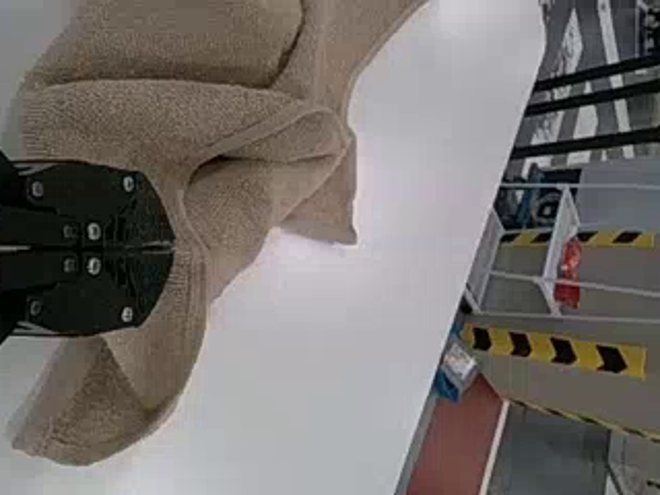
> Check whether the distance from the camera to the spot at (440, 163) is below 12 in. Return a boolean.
False
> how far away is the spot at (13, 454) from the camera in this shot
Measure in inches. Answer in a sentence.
Measured from the camera, the spot at (13, 454) is 8.4 in away.
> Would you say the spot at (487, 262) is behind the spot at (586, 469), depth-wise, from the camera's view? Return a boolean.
False
